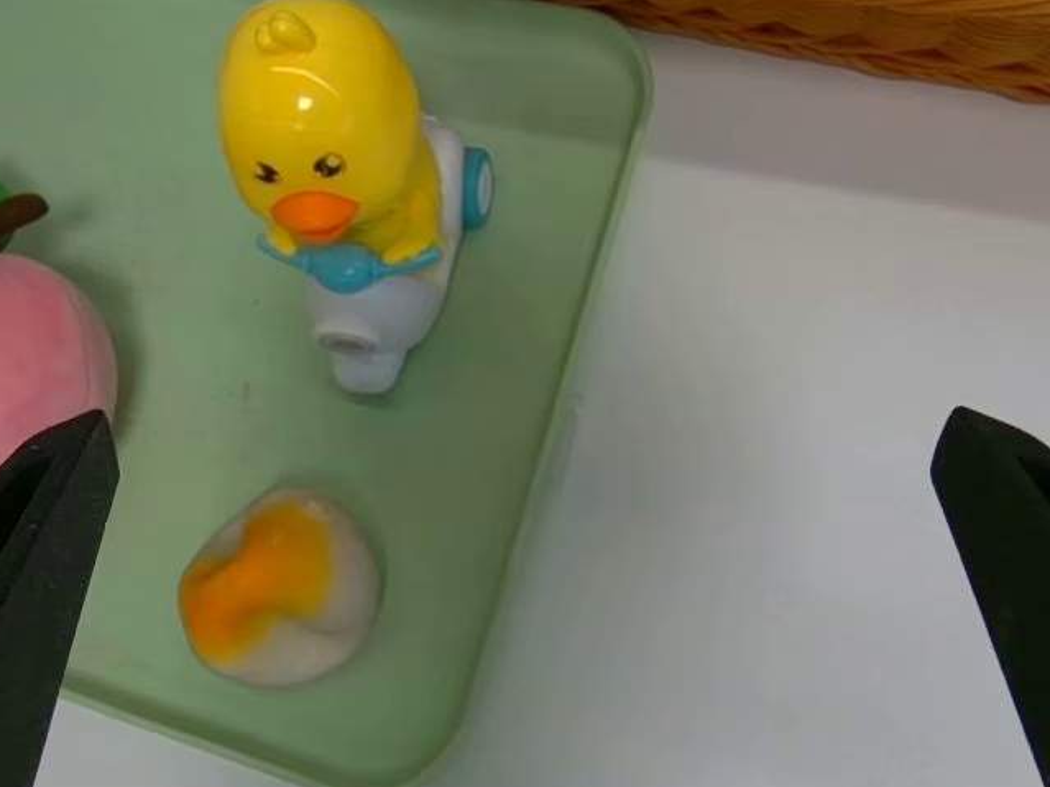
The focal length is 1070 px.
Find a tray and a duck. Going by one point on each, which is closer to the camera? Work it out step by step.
Tray: pixel (22, 50), depth: about 42.6 cm
Duck: pixel (329, 156), depth: about 26.1 cm
Comparison: 26.1 < 42.6
Closer to the camera: duck
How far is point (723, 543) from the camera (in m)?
0.326
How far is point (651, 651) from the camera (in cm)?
32.2
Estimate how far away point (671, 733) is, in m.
0.316
